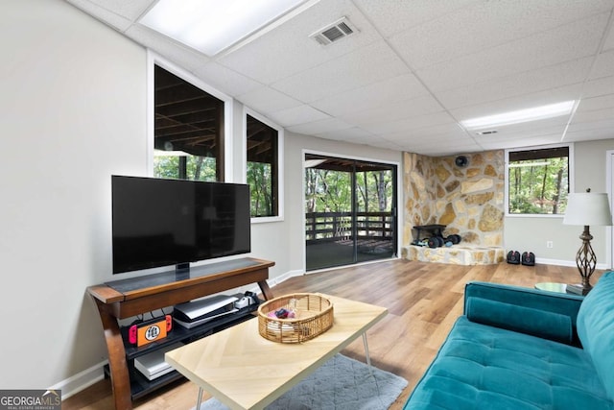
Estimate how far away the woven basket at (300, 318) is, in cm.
150.0
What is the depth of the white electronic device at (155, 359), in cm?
175.3
